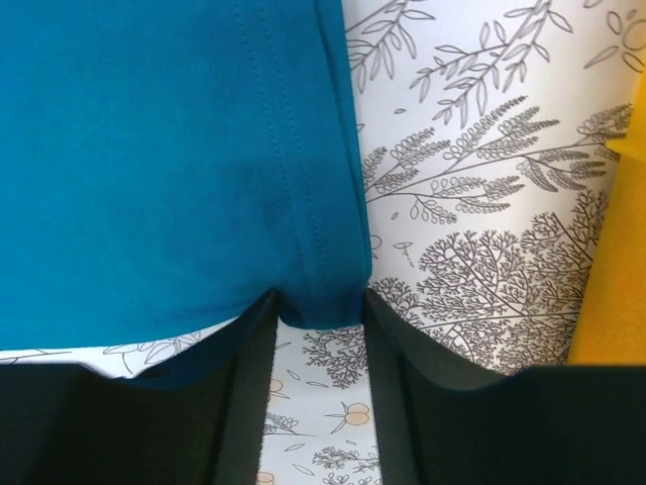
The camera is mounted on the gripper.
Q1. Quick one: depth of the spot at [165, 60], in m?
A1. 0.114 m

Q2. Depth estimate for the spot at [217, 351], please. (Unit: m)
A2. 0.088 m

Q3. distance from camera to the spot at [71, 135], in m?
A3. 0.124 m

